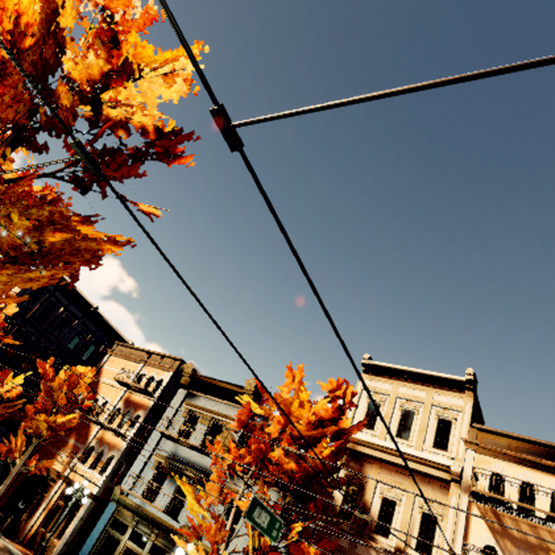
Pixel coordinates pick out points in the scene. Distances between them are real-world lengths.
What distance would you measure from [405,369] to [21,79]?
66.1 feet

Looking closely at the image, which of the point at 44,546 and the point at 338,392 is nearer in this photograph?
the point at 338,392

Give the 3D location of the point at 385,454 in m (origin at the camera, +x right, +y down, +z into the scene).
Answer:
(4.61, 7.45, 19.59)

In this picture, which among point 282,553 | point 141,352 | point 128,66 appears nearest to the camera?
point 128,66

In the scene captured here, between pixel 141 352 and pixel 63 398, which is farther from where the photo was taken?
pixel 141 352

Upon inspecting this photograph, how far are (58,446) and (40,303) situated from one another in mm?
9799

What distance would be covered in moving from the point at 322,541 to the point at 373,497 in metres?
3.61

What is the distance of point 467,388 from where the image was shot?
1993cm

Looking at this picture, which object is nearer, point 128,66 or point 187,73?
point 128,66

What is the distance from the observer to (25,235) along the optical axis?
17.9ft

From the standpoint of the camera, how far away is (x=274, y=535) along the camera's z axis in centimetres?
1069

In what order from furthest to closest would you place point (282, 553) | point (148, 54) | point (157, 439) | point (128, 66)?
point (157, 439)
point (282, 553)
point (148, 54)
point (128, 66)

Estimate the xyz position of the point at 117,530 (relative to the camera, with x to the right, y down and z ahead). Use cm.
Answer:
(-796, 1225, 2236)

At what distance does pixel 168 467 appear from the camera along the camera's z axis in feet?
78.0

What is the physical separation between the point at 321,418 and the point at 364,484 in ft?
14.0

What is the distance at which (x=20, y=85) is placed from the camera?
581 centimetres

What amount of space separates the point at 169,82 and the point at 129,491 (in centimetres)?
2070

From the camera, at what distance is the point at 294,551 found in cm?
1511

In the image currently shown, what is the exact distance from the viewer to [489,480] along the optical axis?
1780 centimetres

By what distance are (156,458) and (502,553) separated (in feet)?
53.9

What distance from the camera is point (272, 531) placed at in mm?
10588

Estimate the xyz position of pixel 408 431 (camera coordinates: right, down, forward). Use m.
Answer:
(5.76, 6.69, 20.11)

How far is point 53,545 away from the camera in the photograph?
23.7 meters
